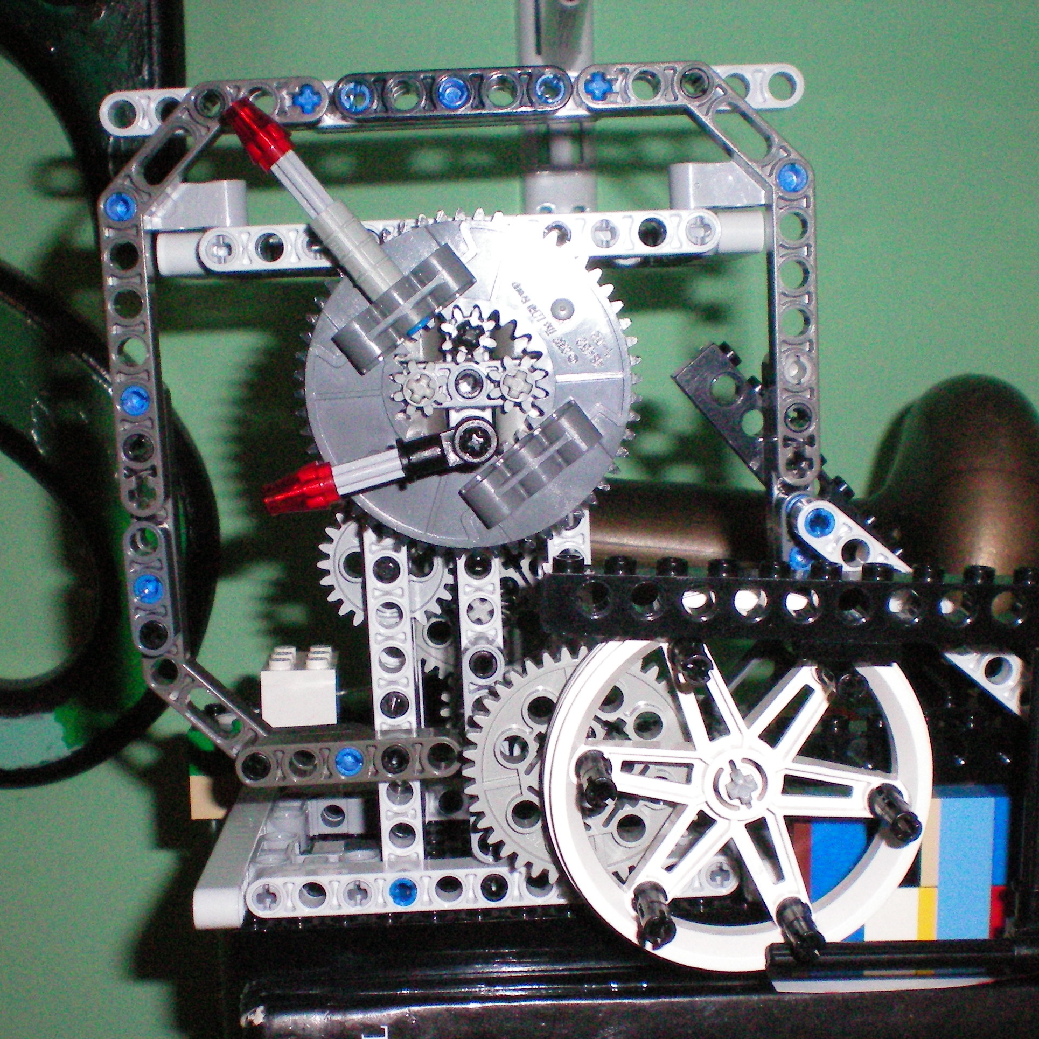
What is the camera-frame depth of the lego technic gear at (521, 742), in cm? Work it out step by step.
Edges: (551, 652), (551, 883)
Physical size parallel to the image plane ≈ 3.9 cm
Size in pixels = 883 − 652 = 231 px
Focal length ≈ 1930 px
Distance from the camera = focal length × physical size ÷ size in pixels = 1930 × 3.9 ÷ 231 = 32.6 cm
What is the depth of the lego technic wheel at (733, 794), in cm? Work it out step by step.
Edges: (542, 794), (930, 794)
Physical size parallel to the image plane ≈ 6.4 cm
Size in pixels = 930 − 542 = 388 px
Distance from the camera = focal length × physical size ÷ size in pixels = 1930 × 6.4 ÷ 388 = 31.8 cm
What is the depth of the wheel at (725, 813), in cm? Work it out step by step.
Edges: (542, 798), (931, 798)
Physical size parallel to the image plane ≈ 6.4 cm
Size in pixels = 931 − 542 = 389 px
Distance from the camera = focal length × physical size ÷ size in pixels = 1930 × 6.4 ÷ 389 = 31.8 cm
